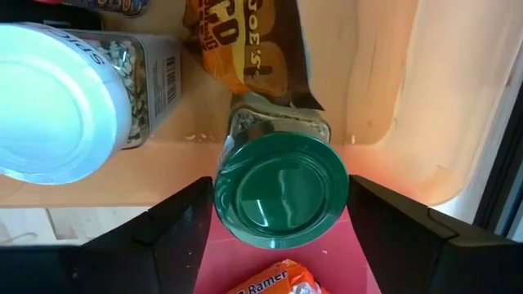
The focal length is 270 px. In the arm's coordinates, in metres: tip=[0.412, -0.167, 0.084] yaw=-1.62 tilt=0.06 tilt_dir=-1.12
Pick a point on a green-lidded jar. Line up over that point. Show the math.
Green-lidded jar: pixel (282, 189)
Going straight down, the gripper lands at: (285, 190)
Error right in the picture ≈ -0.004 m
Error up in the picture ≈ 0.011 m
Picture right, in the arm's axes = (cos(yaw), sin(yaw)) = (cos(-1.62), sin(-1.62)) = (-0.049, -0.999)
Picture up, in the arm's axes = (-sin(yaw), cos(yaw)) = (0.999, -0.049)
Move = error right * picture right + error up * picture up = -0.004 * (-0.049, -0.999) + 0.011 * (0.999, -0.049) = (0.011, 0.003) m
New position = tip + move = (0.412, -0.167) + (0.011, 0.003) = (0.423, -0.164) m
Distance to move = sqrt(0.011^2 + 0.003^2) = 0.011 m
Lined up before the move (within 0.02 m)? 0.011 < 0.02, so yes
